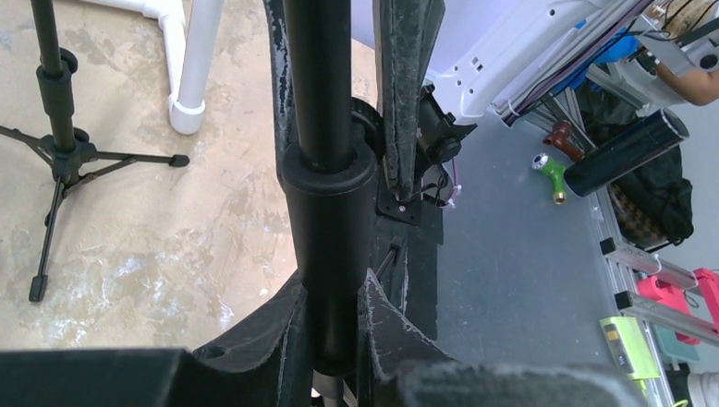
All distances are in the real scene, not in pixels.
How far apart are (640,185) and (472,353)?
101.4 centimetres

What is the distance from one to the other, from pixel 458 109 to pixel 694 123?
1.54 metres

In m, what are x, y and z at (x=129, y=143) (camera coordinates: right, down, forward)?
(-0.256, -0.067, 0.440)

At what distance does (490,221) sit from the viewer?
0.66 m

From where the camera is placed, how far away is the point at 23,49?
0.43m

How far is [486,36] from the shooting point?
444mm

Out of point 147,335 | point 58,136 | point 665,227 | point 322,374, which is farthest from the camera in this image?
point 665,227

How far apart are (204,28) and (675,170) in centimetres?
141.2

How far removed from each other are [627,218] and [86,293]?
136.1 cm

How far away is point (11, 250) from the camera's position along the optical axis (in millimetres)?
341

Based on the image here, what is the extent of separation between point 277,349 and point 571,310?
2.265 ft

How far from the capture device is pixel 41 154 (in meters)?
0.37

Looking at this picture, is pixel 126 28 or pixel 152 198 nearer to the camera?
pixel 152 198

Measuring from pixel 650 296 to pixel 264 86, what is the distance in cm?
80.9

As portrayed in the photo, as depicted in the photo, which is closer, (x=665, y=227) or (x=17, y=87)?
(x=17, y=87)

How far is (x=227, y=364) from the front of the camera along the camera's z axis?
0.06 metres

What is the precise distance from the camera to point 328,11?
0.199 feet

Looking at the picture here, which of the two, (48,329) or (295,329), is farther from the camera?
(48,329)

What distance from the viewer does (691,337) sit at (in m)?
0.78

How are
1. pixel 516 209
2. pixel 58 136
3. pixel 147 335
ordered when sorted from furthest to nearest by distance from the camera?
1. pixel 516 209
2. pixel 147 335
3. pixel 58 136

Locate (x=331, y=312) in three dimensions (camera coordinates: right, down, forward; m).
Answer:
(-0.008, 0.029, 0.105)

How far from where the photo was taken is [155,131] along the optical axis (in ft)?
1.52

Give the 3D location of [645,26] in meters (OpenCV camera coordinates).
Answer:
(0.501, -0.311, 0.693)
